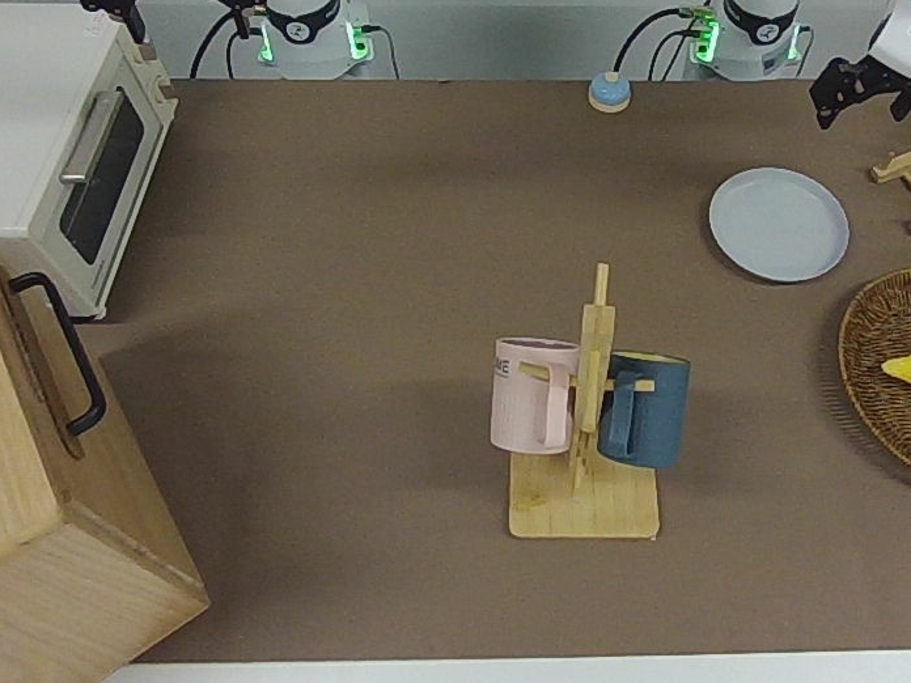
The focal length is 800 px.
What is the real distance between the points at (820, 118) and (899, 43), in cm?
18.2
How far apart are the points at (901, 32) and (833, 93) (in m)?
0.12
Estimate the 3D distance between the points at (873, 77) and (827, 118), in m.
0.08
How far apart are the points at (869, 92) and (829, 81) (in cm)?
4.4
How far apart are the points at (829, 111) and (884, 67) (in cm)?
8.9
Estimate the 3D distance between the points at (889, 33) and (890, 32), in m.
0.002
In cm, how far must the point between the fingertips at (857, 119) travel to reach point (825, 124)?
5.2
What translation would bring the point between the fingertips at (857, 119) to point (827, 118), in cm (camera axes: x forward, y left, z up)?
-2.8, 4.5, -0.2
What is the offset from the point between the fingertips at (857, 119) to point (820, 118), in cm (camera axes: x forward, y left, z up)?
-2.5, 5.3, -0.2
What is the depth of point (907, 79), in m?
0.81
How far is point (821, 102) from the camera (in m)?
0.86
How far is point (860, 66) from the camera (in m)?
0.84
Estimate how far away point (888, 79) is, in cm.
84.1
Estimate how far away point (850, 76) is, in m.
0.84
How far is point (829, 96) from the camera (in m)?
0.85
